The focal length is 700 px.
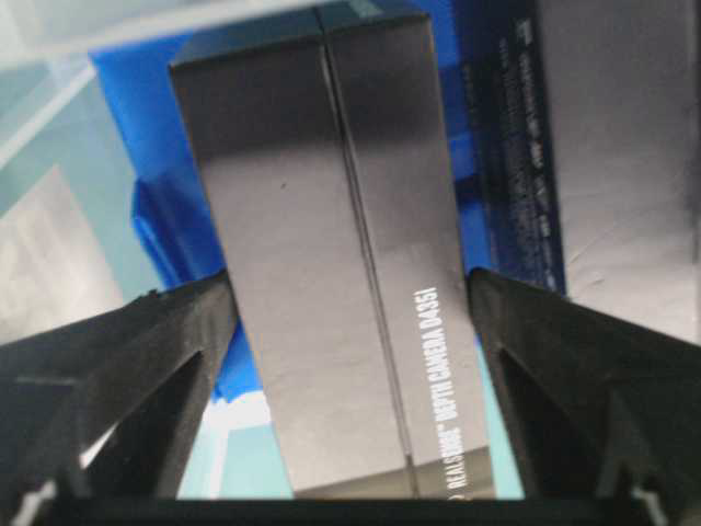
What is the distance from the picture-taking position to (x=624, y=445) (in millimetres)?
89

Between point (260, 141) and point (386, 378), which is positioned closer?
point (260, 141)

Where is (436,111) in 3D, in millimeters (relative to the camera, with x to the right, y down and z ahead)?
(18, -28, 133)

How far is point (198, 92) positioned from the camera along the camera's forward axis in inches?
5.00

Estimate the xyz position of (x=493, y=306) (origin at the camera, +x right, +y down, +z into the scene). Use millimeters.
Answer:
(32, 10, 144)

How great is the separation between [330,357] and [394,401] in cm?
2.0

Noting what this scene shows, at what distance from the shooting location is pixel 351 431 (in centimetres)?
16.9

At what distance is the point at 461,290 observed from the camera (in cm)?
15.4

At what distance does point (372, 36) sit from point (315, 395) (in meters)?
0.08

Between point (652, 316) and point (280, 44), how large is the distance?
0.10m

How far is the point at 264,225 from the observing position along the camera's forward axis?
142 millimetres

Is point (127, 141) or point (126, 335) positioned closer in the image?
point (126, 335)

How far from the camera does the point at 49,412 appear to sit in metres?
0.09

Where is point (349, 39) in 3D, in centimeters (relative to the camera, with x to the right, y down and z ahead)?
(0.2, -3.9, 12.5)

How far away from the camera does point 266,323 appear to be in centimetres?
15.4

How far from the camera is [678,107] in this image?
13.3cm

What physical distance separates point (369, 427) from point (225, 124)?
8.2 centimetres

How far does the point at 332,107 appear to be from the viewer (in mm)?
131

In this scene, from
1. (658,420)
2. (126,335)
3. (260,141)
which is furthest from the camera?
(260,141)

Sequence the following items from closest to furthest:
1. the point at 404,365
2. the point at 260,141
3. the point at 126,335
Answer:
1. the point at 126,335
2. the point at 260,141
3. the point at 404,365

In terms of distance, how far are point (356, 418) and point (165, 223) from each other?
2.96 inches
